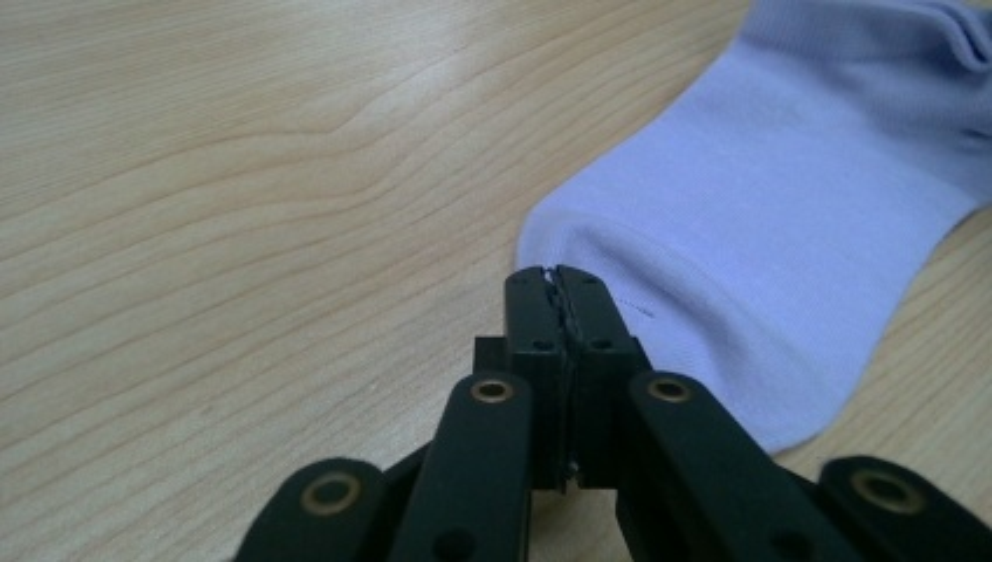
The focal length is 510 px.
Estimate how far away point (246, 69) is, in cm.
15.5
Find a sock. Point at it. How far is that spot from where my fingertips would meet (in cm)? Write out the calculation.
Where the fingertips would meet: pixel (539, 315), depth: about 11.4 cm
Sock: pixel (759, 218), depth: about 12.7 cm
Forward = object depth - fingertip depth = 12.7 - 11.4 = 1.3 cm
Right of the fingertips: about 5.6 cm
Down from the fingertips: about -2.3 cm
Distance = sqrt(forward^2 + right^2 + down^2) = sqrt(1.3^2 + 5.6^2 + (-2.3)^2) = 6.2 cm
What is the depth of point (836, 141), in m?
0.147
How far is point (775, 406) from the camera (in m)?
0.092
